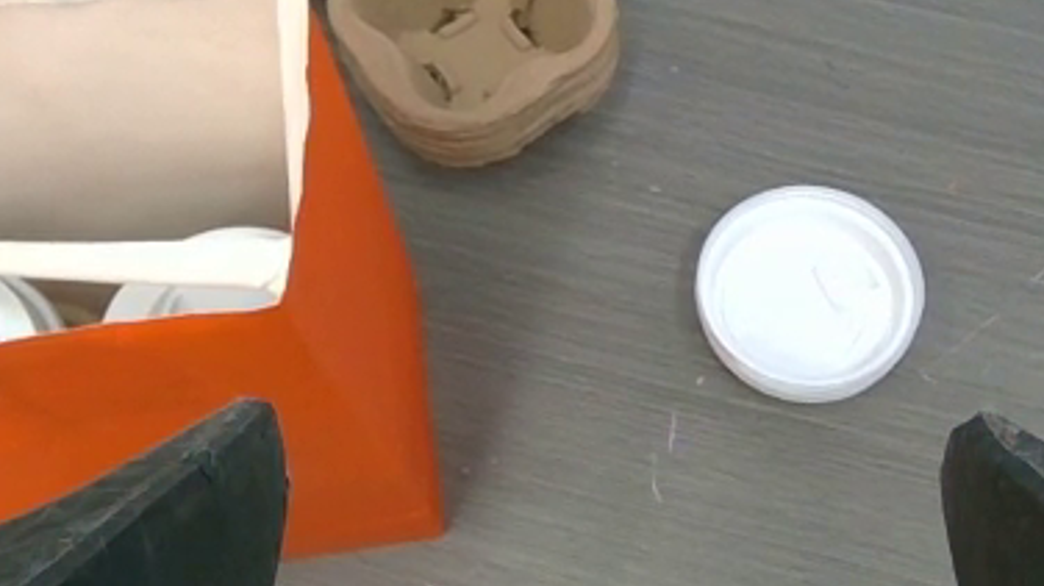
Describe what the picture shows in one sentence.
An open orange container with white items inside stands on a grey wood-grain surface beside a stack of brown moulded cup carriers and a round white lid, with dark gripper fingers at the lower edges.
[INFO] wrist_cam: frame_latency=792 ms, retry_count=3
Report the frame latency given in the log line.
792 ms
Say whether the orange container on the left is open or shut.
Open
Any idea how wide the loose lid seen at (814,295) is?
The span of the loose lid seen at (814,295) from edge to edge is 9.4 centimeters.
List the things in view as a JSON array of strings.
["orange open-topped container", "white round-edged items inside the container", "stack of brown moulded cup carriers", "round white lid", "grey wood-grain surface", "dark gripper fingers"]
